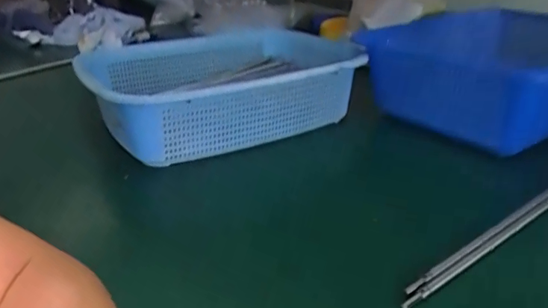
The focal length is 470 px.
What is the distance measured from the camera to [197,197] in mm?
624

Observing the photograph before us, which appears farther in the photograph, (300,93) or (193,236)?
(193,236)

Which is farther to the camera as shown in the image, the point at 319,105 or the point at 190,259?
the point at 190,259

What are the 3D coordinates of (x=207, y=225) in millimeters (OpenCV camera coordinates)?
(-91, 97, 640)

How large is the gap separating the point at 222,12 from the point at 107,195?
49.1 cm

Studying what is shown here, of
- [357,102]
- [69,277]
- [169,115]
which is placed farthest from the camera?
[357,102]

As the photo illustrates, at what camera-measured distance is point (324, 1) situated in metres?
0.825

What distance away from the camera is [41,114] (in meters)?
0.688

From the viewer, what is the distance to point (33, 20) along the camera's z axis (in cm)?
94.9

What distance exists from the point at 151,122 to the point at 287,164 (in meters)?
0.187

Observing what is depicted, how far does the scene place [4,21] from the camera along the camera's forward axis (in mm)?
933

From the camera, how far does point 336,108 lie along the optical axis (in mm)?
563

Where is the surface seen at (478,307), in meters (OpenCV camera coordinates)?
(0.217, 0.162, 0.499)

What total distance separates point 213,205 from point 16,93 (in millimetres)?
345

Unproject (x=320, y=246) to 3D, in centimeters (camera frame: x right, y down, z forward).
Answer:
(5.9, 11.8, 60.2)

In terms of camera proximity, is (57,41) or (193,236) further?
(57,41)

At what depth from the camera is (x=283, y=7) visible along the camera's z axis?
3.134ft

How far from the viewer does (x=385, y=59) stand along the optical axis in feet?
1.776

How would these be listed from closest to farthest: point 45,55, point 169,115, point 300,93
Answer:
point 169,115 < point 300,93 < point 45,55

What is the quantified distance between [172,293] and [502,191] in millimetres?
471

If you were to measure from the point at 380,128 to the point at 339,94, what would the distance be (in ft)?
0.300

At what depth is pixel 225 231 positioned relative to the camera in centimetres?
63.0

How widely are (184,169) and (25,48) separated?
1.698 ft
